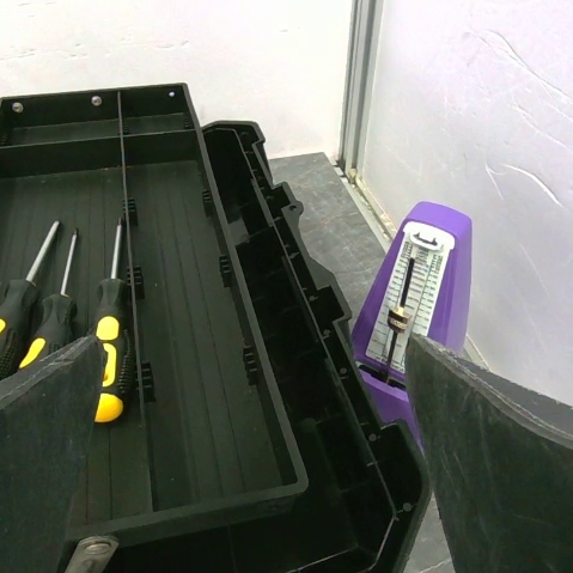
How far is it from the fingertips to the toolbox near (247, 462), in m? The toolbox near (247, 462) is 0.093 m away.
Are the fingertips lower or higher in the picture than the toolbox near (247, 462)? The fingertips are higher in the picture.
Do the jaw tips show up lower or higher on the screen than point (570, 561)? The jaw tips are higher in the image.
